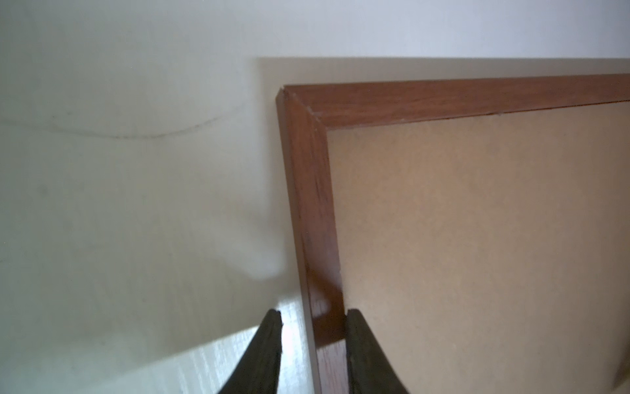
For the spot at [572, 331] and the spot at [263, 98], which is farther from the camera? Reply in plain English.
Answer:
Farther: the spot at [572, 331]
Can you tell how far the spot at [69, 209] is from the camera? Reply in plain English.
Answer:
It's about 7.3 centimetres away.
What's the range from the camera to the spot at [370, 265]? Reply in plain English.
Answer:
About 11.0 centimetres.
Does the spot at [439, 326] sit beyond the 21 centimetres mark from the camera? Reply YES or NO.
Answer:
NO
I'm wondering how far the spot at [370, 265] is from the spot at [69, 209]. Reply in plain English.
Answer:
It's about 12.0 centimetres.
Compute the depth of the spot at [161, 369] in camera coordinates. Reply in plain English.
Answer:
I'd say 8.8 centimetres.
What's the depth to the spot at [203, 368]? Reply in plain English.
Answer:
I'd estimate 9.3 centimetres.
